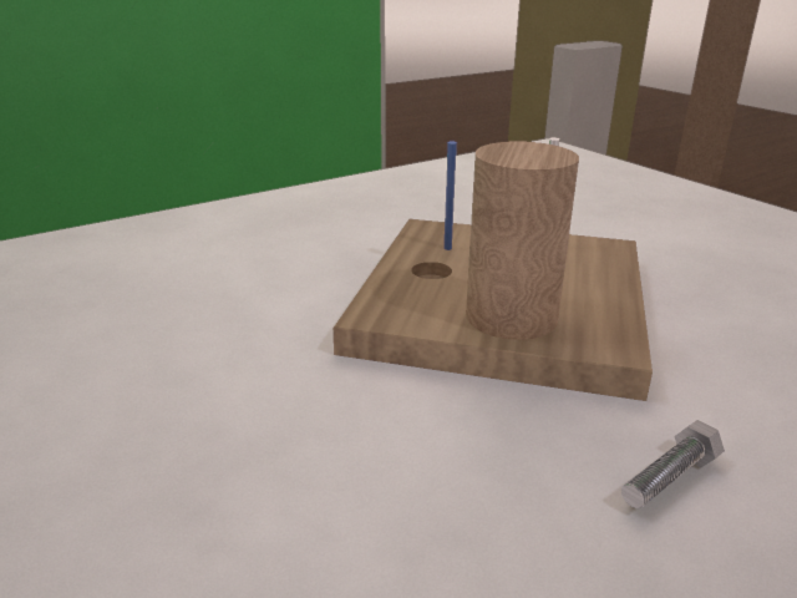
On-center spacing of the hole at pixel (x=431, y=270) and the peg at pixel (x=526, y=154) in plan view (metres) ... 0.055 meters
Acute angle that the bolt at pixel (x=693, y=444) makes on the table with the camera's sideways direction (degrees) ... 39 degrees
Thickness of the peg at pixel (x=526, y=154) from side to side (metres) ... 0.038 meters
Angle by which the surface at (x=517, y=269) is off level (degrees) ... 90 degrees
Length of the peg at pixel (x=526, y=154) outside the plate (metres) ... 0.068 meters
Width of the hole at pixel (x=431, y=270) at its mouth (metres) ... 0.020 meters
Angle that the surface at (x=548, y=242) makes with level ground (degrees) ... 90 degrees
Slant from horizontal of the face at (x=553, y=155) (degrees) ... 0 degrees
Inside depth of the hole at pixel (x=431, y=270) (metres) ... 0.007 meters
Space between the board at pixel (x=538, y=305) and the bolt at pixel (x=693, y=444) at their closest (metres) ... 0.024 meters
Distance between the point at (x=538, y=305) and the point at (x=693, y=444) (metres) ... 0.074 meters
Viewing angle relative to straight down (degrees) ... 62 degrees
